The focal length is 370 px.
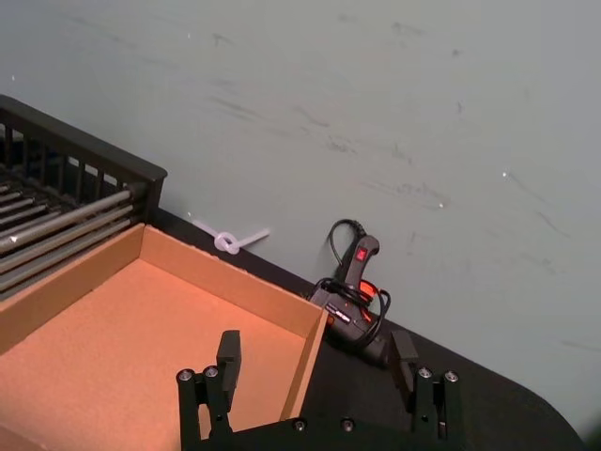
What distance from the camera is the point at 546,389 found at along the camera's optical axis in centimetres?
40.5

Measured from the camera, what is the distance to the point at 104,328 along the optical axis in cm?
28.8

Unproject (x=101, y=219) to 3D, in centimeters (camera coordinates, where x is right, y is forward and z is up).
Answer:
(-16.8, 30.7, 1.0)

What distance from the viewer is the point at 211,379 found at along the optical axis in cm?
15.0

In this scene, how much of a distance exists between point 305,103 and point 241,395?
276mm

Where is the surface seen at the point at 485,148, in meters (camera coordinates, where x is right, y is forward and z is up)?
(0.170, 0.341, 0.076)

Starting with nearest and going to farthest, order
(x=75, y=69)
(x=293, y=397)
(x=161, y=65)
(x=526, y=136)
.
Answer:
(x=293, y=397) → (x=526, y=136) → (x=161, y=65) → (x=75, y=69)

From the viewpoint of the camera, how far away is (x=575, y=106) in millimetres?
310

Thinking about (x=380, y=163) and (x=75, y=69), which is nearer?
(x=380, y=163)

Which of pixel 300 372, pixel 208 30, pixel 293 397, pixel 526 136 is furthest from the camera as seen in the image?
pixel 208 30

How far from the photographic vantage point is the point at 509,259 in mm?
368

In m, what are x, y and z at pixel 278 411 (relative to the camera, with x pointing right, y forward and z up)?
(-0.018, 0.279, -0.136)

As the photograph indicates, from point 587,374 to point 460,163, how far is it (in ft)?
0.865

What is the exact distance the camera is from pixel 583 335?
1.222ft

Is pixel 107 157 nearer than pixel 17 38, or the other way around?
pixel 107 157

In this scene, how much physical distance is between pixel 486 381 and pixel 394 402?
0.137 m

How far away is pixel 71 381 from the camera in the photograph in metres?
0.243

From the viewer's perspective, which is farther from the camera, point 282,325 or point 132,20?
point 132,20

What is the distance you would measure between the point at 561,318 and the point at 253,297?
31.3cm

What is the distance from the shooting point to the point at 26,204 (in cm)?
37.0

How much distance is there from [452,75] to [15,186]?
449 millimetres

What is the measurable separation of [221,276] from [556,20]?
1.181ft

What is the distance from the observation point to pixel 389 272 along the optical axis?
1.355 ft
